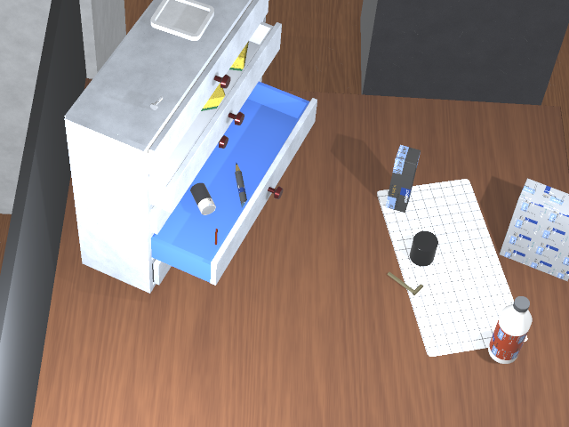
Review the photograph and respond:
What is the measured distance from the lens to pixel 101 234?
8.410 feet

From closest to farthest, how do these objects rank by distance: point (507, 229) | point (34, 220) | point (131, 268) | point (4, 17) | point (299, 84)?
point (34, 220) < point (131, 268) < point (507, 229) < point (4, 17) < point (299, 84)

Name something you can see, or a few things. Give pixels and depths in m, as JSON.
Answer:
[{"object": "battery", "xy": [203, 198], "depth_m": 2.635}, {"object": "tray", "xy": [183, 18], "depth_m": 2.471}]

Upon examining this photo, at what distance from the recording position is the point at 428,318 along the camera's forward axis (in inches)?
104.83

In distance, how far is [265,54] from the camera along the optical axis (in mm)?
2603

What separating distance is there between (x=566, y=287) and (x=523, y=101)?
5.197 ft

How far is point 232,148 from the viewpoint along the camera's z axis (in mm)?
2759

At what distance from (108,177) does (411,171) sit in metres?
0.667

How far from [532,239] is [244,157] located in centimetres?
63.2

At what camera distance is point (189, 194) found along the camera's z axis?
2680mm

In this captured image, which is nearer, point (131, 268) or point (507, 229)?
point (131, 268)

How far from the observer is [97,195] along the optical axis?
2459mm

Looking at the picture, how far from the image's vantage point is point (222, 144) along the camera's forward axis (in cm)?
259.1

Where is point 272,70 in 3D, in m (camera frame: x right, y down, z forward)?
(-0.040, -0.474, 4.278)

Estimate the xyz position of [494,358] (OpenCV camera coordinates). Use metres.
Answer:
(0.426, 0.293, 2.607)

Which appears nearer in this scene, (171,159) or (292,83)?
(171,159)

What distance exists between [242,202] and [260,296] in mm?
199

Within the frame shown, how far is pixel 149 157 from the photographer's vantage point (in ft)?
7.608
